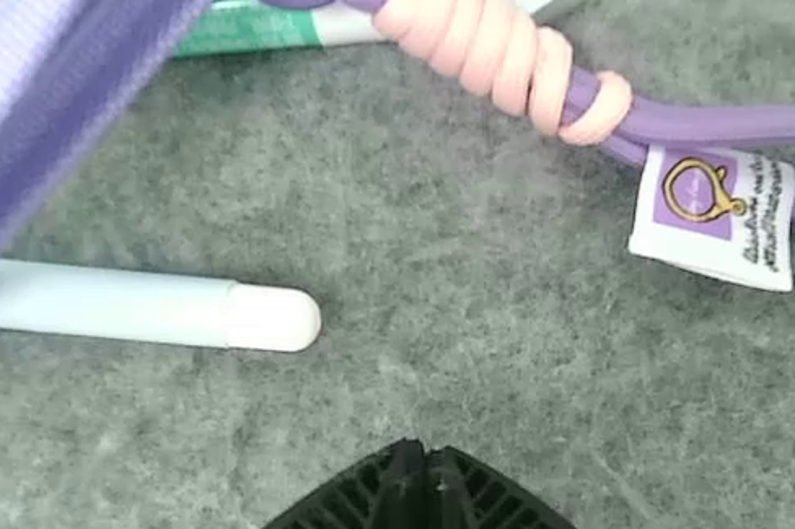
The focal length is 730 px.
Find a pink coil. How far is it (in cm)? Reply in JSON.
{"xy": [494, 52], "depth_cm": 12.2}
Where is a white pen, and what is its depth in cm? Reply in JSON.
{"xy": [127, 305], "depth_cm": 12.5}
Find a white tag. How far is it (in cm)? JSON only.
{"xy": [712, 215], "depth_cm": 12.9}
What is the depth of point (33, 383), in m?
0.13
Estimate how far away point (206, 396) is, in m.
0.13
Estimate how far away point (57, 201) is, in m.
0.14
